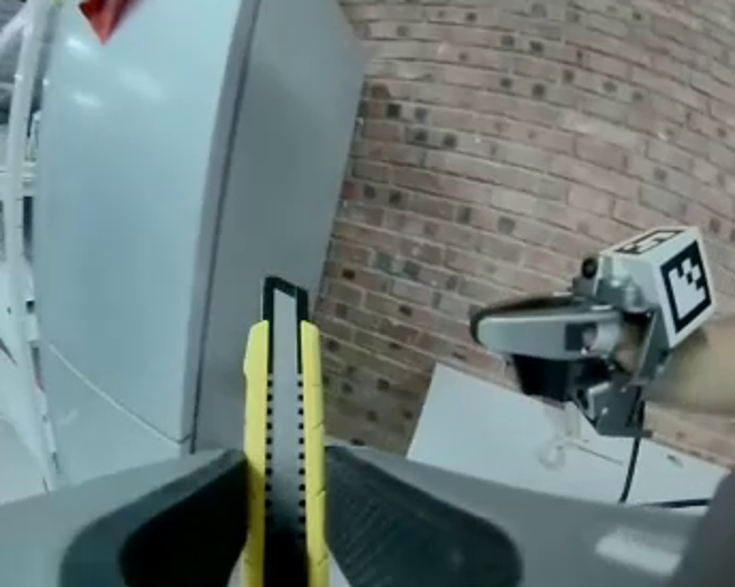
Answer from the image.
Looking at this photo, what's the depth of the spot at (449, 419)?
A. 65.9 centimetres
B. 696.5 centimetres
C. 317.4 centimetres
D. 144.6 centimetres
A.
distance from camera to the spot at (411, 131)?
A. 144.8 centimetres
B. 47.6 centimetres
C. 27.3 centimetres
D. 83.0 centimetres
D.
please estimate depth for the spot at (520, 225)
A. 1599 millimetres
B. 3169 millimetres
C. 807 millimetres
C.
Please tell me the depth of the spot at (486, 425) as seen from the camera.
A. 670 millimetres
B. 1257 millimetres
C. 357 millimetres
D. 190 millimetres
A.
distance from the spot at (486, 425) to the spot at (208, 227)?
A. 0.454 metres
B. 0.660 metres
B.
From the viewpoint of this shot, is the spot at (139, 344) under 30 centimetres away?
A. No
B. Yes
A.
